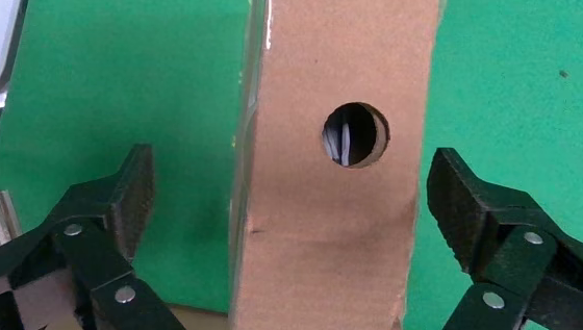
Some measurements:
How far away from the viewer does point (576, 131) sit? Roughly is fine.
Roughly 16 inches
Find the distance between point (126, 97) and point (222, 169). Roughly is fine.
Roughly 4 inches
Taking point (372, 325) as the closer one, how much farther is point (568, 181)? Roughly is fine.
Roughly 11 inches
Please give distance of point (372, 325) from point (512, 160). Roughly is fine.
Roughly 13 inches
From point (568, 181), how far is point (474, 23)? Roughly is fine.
Roughly 6 inches
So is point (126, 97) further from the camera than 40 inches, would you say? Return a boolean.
False
